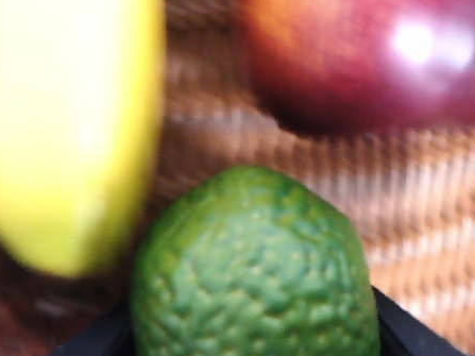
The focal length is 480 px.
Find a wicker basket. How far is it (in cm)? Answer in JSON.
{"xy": [440, 229], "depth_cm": 14.9}
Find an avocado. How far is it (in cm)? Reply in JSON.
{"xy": [254, 324], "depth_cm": 7.5}
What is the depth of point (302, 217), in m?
0.086
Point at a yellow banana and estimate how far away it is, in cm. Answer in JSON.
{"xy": [48, 80], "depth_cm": 8.6}
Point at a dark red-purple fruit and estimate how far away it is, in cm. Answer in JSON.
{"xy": [408, 27], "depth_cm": 8.1}
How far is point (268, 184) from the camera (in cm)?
9.0
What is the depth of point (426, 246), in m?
0.149
